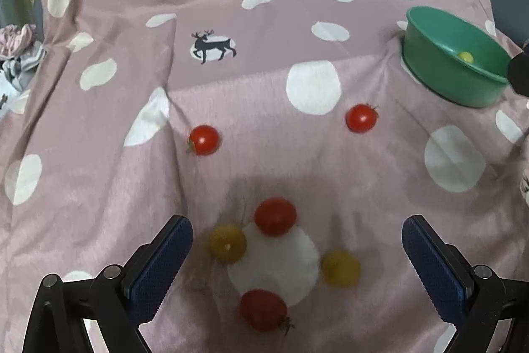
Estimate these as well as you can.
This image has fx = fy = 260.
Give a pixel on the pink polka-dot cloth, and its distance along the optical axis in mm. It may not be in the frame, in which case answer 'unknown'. (x=259, y=91), 267 mm
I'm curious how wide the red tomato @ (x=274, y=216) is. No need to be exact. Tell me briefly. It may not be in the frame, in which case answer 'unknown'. 31 mm or so.
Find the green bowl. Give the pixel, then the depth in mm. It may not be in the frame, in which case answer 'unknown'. (x=452, y=57), 264 mm
